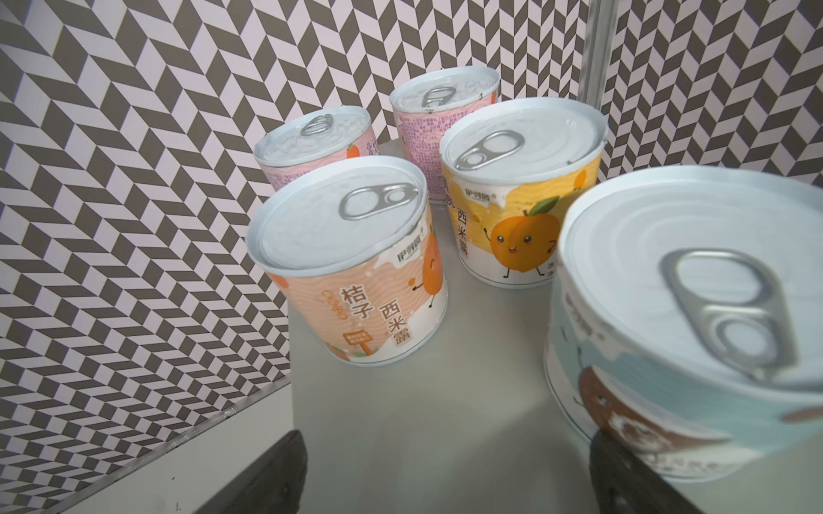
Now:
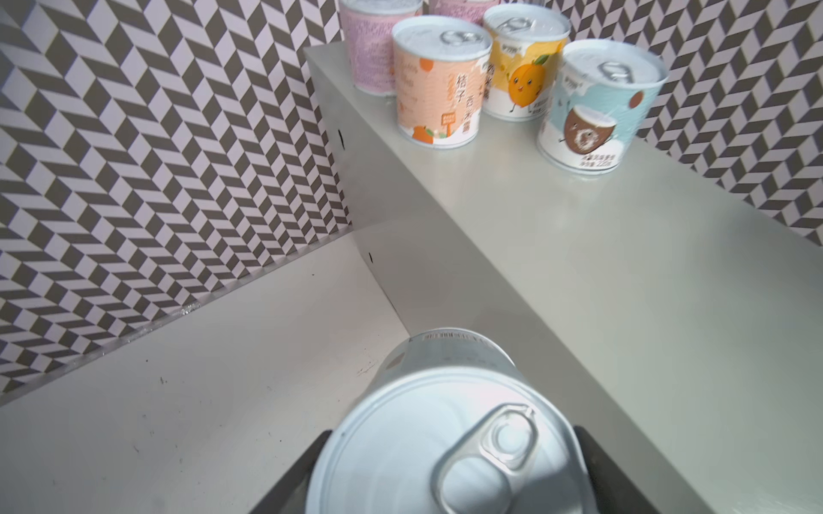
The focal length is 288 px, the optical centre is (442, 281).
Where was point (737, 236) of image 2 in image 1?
out of view
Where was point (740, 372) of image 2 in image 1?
out of view
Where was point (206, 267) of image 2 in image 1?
[237, 374]
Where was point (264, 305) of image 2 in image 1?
[282, 420]
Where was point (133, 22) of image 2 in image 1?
[144, 180]
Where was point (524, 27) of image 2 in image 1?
[509, 150]
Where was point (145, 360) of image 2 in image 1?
[171, 475]
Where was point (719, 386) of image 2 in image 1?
out of view
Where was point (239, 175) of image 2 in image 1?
[260, 289]
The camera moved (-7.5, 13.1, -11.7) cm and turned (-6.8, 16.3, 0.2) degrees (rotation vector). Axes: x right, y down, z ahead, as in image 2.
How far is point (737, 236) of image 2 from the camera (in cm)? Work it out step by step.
In image 1: out of view, so can't triangulate
Estimated depth ~ 20.6 cm
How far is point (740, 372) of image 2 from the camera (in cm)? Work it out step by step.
In image 1: out of view, so can't triangulate
Estimated depth ~ 15.0 cm
